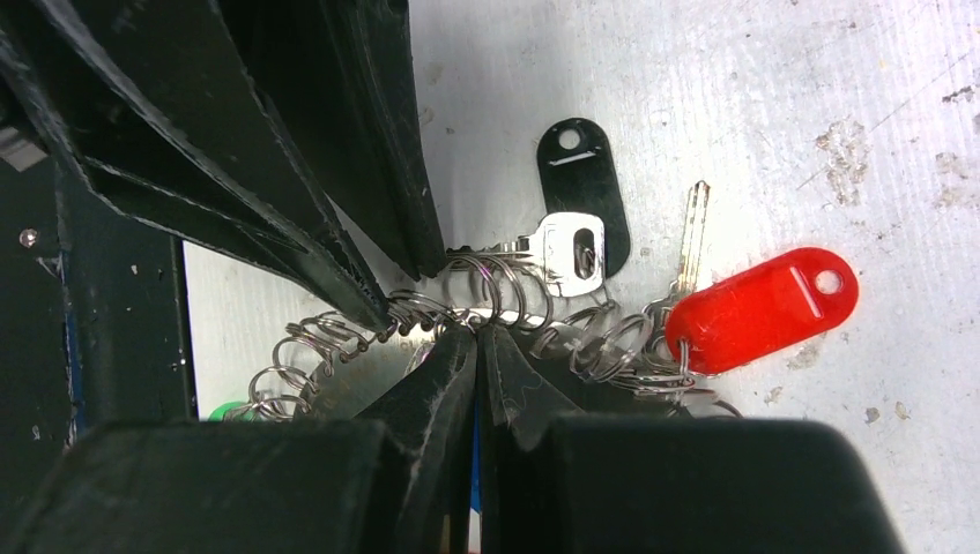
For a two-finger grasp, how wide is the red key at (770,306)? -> 2.1 centimetres.
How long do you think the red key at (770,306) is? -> 4.9 centimetres.
